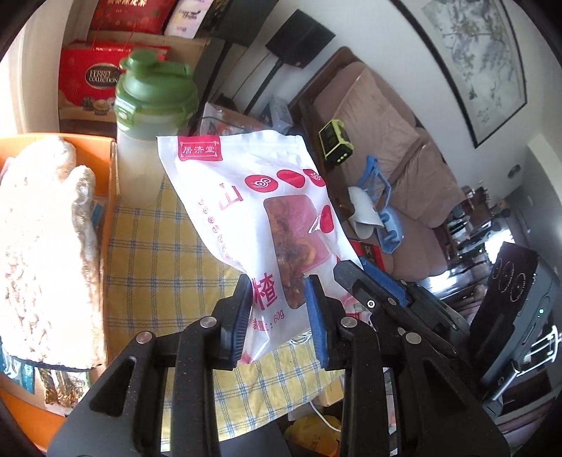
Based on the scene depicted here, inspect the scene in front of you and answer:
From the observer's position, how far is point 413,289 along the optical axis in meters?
0.164

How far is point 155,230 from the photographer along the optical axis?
0.797 feet

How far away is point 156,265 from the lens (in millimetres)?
224

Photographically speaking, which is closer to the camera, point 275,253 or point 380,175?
point 275,253

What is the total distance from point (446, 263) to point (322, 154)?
1896 mm

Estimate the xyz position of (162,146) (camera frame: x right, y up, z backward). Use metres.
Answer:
(-0.083, 0.057, -0.130)

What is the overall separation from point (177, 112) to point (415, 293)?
9.88 inches

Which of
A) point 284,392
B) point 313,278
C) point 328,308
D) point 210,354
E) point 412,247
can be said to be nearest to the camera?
point 210,354

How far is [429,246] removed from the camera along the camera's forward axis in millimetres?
1488

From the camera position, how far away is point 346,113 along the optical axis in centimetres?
78.4

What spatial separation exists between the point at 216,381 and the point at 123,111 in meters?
0.278

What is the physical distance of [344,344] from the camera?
7.3 centimetres

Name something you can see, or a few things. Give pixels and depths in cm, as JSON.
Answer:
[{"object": "green-lidded bottle", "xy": [151, 120], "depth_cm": 13.1}, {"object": "orange box", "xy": [109, 197], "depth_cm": 17.5}, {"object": "yellow checked cloth", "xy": [155, 253], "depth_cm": 22.9}]

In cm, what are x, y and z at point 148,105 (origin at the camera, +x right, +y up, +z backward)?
(-9.6, 8.9, -12.0)

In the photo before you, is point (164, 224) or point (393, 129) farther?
point (393, 129)

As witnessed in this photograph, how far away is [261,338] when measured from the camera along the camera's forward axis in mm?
121

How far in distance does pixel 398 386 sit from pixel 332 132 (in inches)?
26.78

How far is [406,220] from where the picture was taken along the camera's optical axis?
1.366 m
